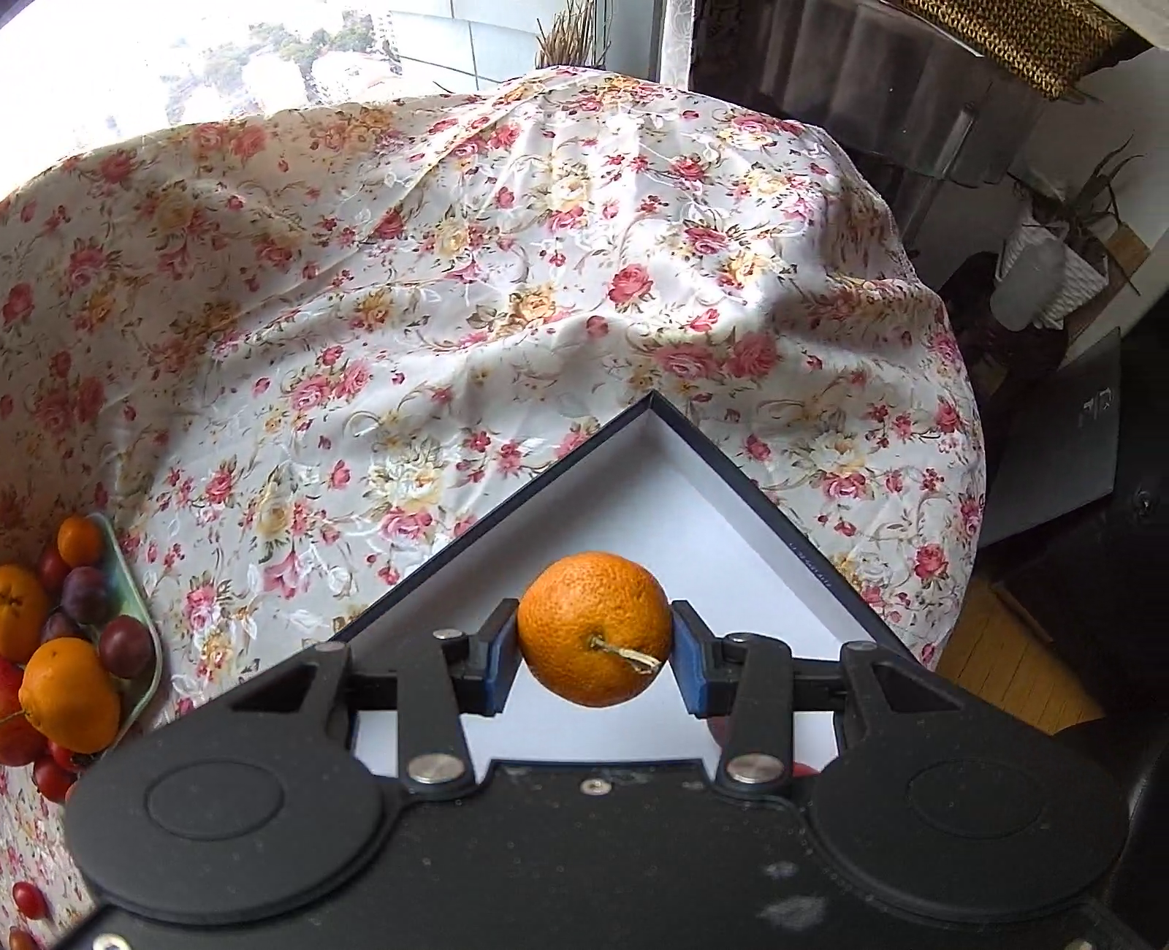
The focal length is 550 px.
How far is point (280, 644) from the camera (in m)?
0.227
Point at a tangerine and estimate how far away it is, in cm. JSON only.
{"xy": [594, 628], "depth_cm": 11.2}
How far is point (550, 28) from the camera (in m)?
0.705
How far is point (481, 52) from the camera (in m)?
2.294
